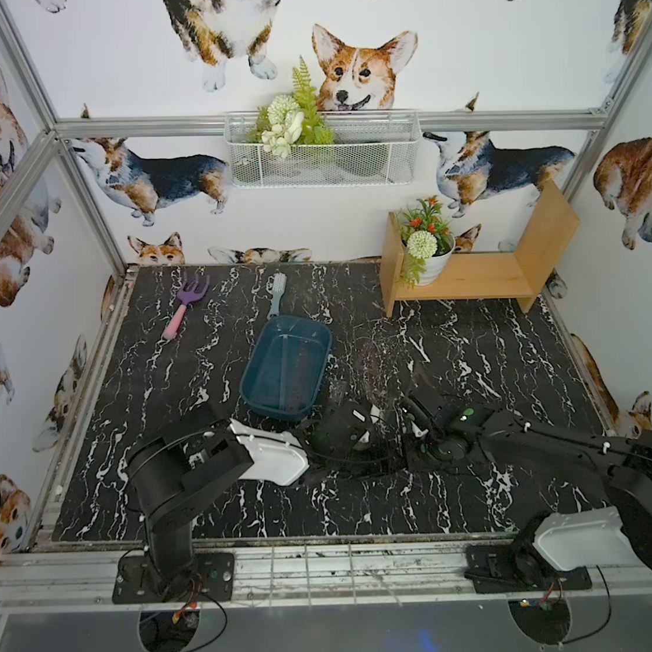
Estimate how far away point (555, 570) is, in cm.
63.5
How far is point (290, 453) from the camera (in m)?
0.62
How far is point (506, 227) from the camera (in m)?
1.20
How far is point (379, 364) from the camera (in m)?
1.03
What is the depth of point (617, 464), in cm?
46.7
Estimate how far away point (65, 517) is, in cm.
82.5
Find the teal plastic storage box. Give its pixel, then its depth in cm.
(286, 363), 102.9 cm
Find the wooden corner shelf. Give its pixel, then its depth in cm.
(550, 225), 95.8 cm
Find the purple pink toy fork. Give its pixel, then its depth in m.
(187, 295), 1.175 m
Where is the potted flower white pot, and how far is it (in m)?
(427, 237), 0.961 m
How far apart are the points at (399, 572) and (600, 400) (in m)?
0.63
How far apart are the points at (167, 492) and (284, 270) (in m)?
0.82
